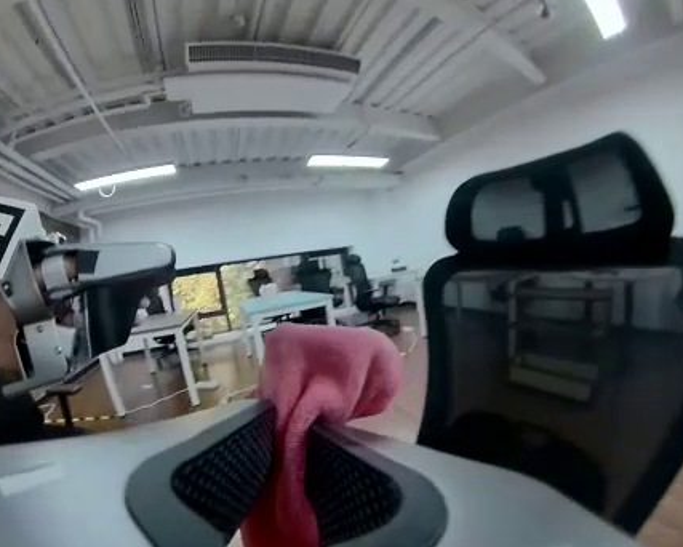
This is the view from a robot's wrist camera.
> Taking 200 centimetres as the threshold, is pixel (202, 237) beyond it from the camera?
yes
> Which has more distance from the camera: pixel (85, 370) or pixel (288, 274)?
pixel (288, 274)
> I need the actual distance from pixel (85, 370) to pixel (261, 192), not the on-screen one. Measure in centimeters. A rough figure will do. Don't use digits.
four hundred one centimetres
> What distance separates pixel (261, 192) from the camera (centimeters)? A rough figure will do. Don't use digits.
three hundred ninety-six centimetres
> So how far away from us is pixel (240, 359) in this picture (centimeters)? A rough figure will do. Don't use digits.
two hundred seventy-four centimetres
